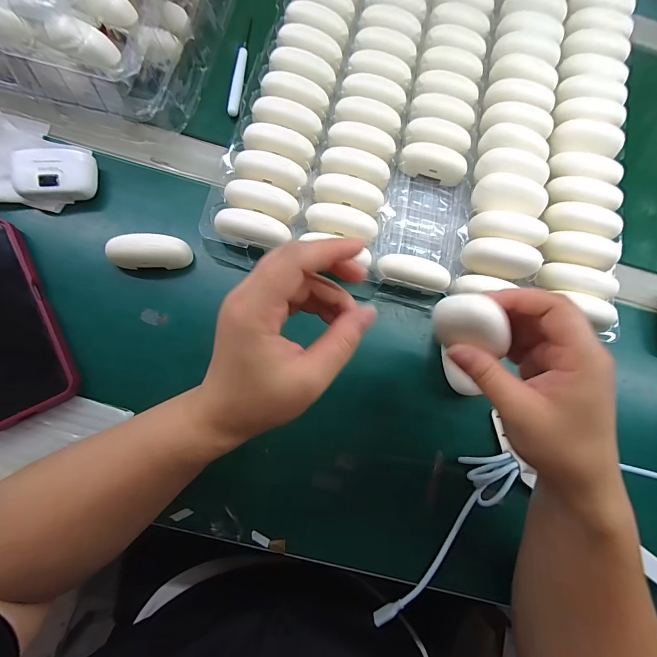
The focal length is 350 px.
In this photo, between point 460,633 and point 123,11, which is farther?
point 460,633

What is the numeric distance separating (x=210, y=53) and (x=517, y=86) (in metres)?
0.312

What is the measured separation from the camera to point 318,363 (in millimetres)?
186

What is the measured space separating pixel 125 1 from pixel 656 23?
63.3 centimetres

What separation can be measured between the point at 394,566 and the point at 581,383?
0.208 metres

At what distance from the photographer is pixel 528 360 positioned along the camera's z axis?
0.247 meters

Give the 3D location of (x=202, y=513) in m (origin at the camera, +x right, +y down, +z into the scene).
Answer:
(-0.103, 0.151, 0.279)

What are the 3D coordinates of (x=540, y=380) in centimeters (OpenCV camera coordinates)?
(12.7, 3.1, 20.8)

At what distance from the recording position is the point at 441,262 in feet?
1.120

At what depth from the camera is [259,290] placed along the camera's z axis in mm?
181

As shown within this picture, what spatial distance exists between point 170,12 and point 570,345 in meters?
0.432

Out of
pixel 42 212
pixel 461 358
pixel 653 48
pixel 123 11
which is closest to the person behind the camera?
pixel 461 358

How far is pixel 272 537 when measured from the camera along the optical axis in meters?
0.280

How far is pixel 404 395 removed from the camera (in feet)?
1.049

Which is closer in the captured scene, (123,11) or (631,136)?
(123,11)

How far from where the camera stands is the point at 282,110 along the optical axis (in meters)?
0.327

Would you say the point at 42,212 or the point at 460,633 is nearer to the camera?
the point at 42,212

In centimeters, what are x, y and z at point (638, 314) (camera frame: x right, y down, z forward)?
(33.1, -1.5, 37.4)

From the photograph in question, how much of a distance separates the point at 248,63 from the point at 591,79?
357mm

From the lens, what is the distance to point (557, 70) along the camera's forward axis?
0.370m

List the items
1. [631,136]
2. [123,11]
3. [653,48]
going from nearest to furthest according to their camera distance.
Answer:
[123,11] → [653,48] → [631,136]

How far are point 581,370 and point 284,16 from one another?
421mm

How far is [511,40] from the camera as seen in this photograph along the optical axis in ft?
1.219
